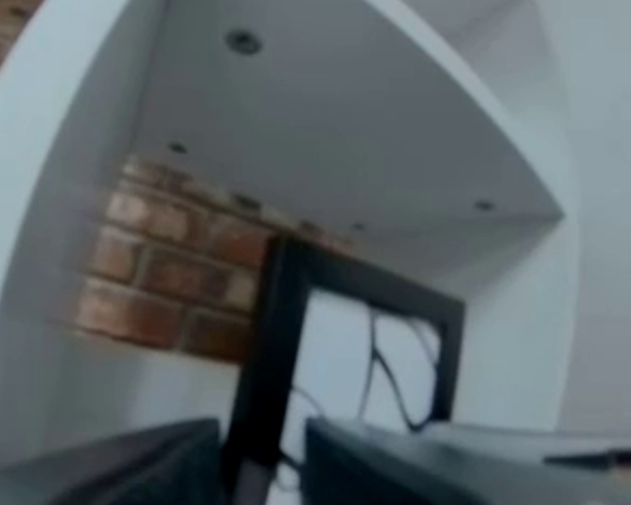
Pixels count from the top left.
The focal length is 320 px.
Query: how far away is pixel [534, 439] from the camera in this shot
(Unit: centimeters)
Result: Pixel [534, 439] lies at roughly 10.3 centimeters from the camera.
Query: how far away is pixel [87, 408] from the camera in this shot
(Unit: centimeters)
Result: Pixel [87, 408] lies at roughly 21.3 centimeters from the camera.
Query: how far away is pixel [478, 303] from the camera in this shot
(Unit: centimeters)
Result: Pixel [478, 303] lies at roughly 23.7 centimeters from the camera.
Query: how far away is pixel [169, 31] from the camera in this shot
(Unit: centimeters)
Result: Pixel [169, 31] lies at roughly 11.1 centimeters from the camera.
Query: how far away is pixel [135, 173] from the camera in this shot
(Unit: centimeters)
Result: Pixel [135, 173] lies at roughly 31.9 centimeters from the camera.
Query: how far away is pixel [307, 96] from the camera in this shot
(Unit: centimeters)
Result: Pixel [307, 96] lies at roughly 14.5 centimeters from the camera.
